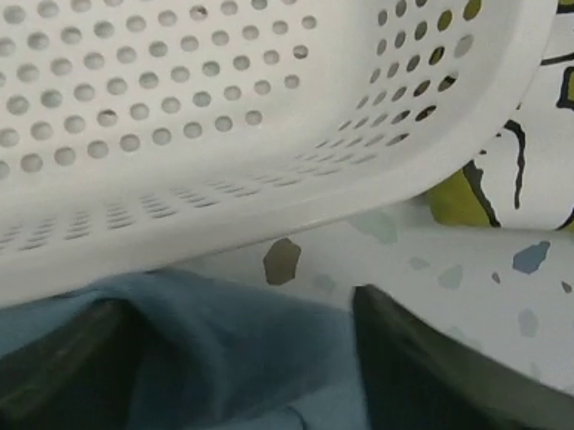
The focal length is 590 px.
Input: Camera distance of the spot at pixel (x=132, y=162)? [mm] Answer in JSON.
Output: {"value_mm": 209}
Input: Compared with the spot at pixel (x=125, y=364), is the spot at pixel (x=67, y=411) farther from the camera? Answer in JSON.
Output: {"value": false}
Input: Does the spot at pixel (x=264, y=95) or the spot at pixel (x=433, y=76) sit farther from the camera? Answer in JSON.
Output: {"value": "spot at pixel (x=264, y=95)"}
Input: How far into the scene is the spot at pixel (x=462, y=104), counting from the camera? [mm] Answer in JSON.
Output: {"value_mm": 162}
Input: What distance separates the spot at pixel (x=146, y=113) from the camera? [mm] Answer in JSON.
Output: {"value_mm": 214}
